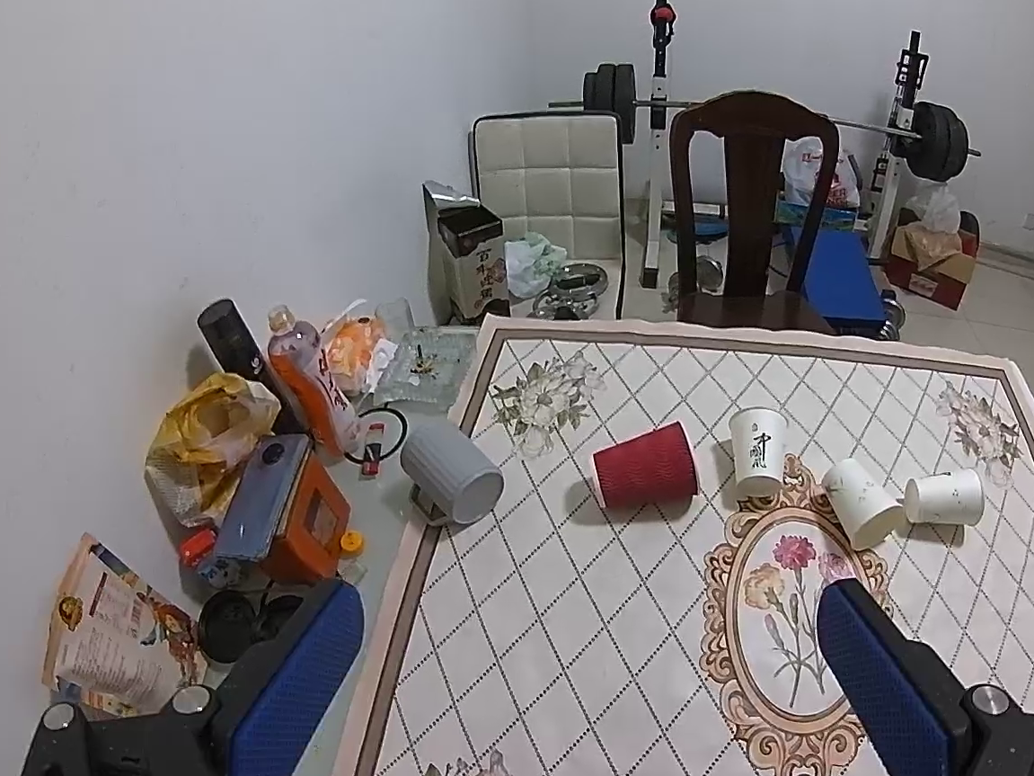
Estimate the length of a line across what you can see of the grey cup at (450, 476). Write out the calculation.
Physical size: about 12.9 cm
Opposite edges: (415, 425), (480, 518)
Apparent size = sqrt((480 - 415)^2 + (518 - 425)^2) = 113 px
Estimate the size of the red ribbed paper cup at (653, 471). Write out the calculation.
Physical size: about 10.5 cm
Opposite edges: (599, 492), (692, 456)
Apparent size = sqrt((692 - 599)^2 + (492 - 456)^2) = 100 px
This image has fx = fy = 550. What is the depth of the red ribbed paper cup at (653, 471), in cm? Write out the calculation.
Distance from the camera = focal length * physical size / apparent size = 550 * 10.5 / 100 = 57.8 cm
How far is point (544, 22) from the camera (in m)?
1.748
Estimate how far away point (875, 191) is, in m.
2.014
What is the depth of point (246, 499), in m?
0.493
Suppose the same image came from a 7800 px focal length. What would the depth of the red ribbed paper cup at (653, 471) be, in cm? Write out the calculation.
Distance from the camera = focal length * physical size / apparent size = 7800 * 10.5 / 100 = 819.0 cm
